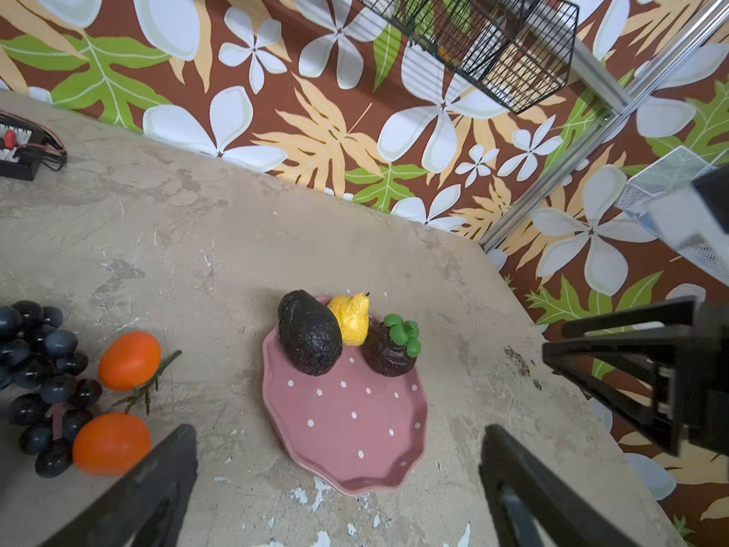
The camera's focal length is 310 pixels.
1. What is the distance between the camera and the spot at column 180, row 497? Report lengths in mm.
Roughly 82 millimetres from the viewpoint.
2. So how far away from us is the spot at column 242, row 43 in this picture? Report lengths in mm.
Depth: 422 millimetres.
3. Which one is more in the foreground, the spot at column 604, row 293 or the spot at column 387, row 455?
the spot at column 387, row 455
4. What's the camera's distance to the spot at column 129, row 228? Report lengths in mm.
Approximately 318 millimetres.
